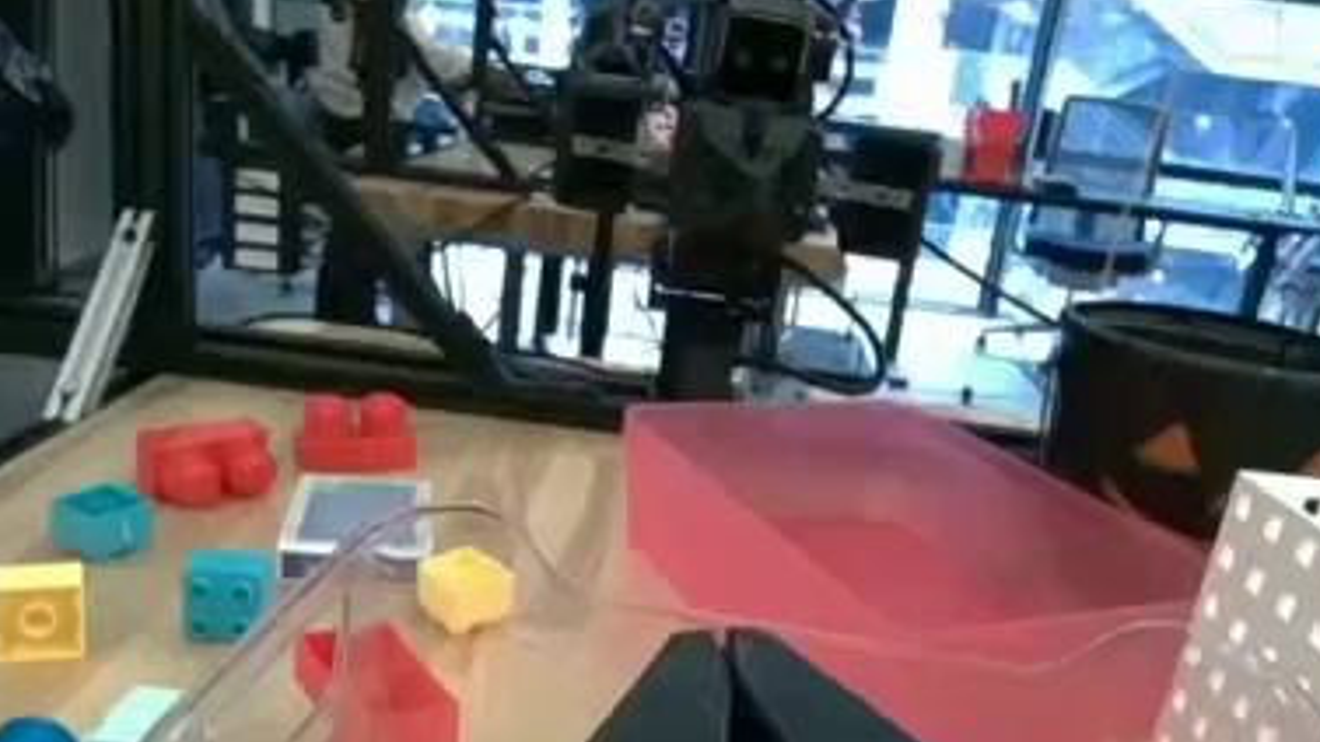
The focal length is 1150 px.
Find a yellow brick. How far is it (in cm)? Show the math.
Location: (36, 593)
Endpoints: (36, 565), (36, 659)
Span in pixels = 659 - 565 = 94 px
Physical span ≈ 3.6 cm
Distance = focal length × physical span / span in pixels = 1150 × 3.6 / 94 = 44.0 cm
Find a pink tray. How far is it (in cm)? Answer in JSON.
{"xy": [831, 519], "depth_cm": 66.6}
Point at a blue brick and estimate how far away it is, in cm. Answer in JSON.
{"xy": [99, 519], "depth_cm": 50.0}
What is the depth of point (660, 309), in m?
0.75
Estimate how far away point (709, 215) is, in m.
0.55
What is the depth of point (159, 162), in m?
0.74
